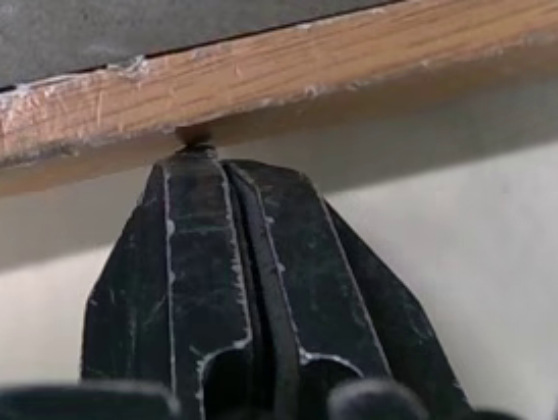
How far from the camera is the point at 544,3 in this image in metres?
0.114

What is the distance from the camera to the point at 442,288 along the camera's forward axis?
0.115m

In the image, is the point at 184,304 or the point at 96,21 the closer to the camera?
the point at 184,304

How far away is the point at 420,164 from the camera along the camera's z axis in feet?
0.376

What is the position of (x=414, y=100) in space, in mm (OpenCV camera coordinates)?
(19, -15, 115)

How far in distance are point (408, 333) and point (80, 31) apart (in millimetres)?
60

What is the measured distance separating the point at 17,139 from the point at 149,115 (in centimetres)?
1.8

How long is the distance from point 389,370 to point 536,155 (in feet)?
0.203

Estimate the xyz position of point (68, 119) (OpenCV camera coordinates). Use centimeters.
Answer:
(-2.8, -1.2, 10.3)

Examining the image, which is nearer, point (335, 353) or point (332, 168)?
point (335, 353)

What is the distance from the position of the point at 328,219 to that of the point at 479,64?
3.3cm

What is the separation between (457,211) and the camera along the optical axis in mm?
116

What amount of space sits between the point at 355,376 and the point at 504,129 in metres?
0.063

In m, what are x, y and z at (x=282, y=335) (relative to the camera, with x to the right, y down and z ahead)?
(0.000, 0.011, 0.070)

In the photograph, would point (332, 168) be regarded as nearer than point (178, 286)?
No

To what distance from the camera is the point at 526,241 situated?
0.118 metres

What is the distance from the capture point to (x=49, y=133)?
10.3 centimetres

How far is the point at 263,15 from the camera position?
0.107 metres

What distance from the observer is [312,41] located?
10.8 cm

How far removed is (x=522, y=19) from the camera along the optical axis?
11.4 centimetres

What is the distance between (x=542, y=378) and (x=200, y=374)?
0.066 m
